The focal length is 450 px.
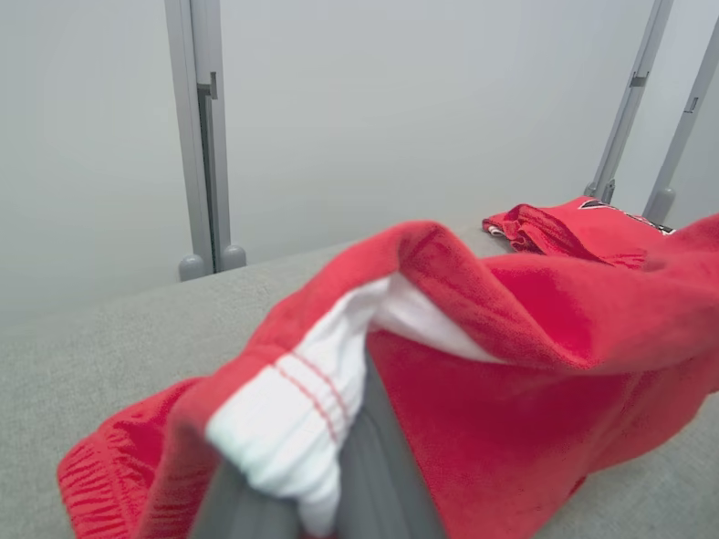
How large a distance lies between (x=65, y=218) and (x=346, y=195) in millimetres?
440

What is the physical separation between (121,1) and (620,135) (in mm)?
1129

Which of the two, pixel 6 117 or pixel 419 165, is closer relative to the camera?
pixel 6 117

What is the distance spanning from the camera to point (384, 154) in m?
0.806

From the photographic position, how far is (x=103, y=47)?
0.498 m

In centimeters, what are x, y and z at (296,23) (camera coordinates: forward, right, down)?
(61.7, -8.7, -34.1)

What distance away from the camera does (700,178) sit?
1.074 m

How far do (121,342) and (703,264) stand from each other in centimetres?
32.9

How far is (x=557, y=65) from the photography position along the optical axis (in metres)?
0.942

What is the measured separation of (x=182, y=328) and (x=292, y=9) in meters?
0.488

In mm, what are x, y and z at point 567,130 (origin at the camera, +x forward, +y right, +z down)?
(1057, 472, -317)

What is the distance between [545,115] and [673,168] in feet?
1.231

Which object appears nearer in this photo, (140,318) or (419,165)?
(140,318)

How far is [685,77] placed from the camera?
3.369 ft

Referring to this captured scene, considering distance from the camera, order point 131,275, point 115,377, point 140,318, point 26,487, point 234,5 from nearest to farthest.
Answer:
point 26,487
point 115,377
point 140,318
point 234,5
point 131,275

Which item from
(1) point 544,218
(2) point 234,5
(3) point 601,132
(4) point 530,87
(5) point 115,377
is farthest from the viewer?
(3) point 601,132

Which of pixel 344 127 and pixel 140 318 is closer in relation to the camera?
pixel 140 318

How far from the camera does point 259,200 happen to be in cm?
70.8

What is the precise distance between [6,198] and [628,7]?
1198 millimetres

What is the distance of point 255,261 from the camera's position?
0.757 metres

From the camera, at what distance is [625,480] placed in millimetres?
244

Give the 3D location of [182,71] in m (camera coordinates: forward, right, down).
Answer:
(0.561, -0.226, -0.255)

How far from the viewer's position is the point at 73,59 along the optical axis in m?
0.486
